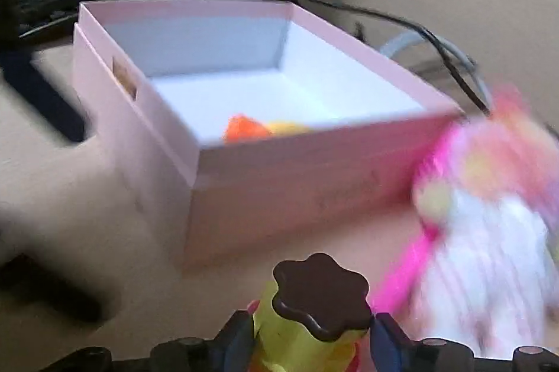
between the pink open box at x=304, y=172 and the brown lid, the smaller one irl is the brown lid.
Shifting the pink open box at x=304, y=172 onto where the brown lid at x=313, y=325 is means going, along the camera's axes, 0.4 cm right, 5.3 cm down and 8.1 cm back.
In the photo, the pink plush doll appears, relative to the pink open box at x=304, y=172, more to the right.
